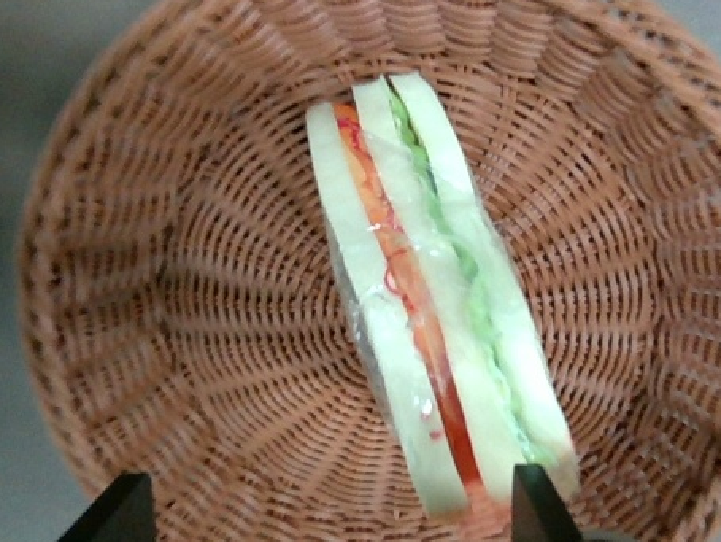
is the basket at pixel (150, 275) closer than 0.38 metres to the camera
True or false? true
Camera distance of pixel (475, 344) in metres? 0.161 metres
Work out how far pixel (493, 511) is from the basket at pixel (150, 275). (Unit: metres) 0.183 metres
i need the depth for pixel (493, 511)
(Unit: metres) 0.156 metres
Pixel (34, 143) or pixel (651, 239): which one is farther away from the camera? pixel (34, 143)
How far is pixel (475, 344) from pixel (466, 86) in metres? 0.119 metres
depth from camera for pixel (550, 153)
(Unit: metres) 0.239 metres
Give me the depth of pixel (466, 86). (Unit: metres) 0.237 metres
